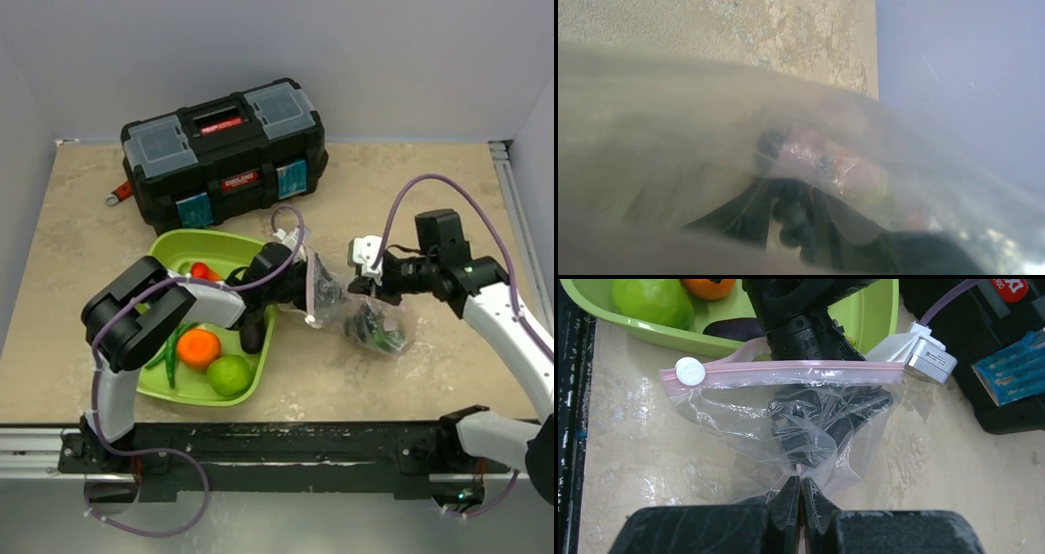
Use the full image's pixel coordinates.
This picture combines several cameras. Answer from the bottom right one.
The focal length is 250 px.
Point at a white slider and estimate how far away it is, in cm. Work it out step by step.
Location: (690, 370)
Edges: (678, 360), (700, 382)
Size in the image = sqrt((700 - 678)**2 + (382 - 360)**2) = 31 px
Physical size ~ 1.8 cm
Distance = focal length * physical size / size in the image = 250 * 1.8 / 31 = 14.5 cm
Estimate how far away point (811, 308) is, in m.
0.17
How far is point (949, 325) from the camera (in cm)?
35.5
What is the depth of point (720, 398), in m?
0.16
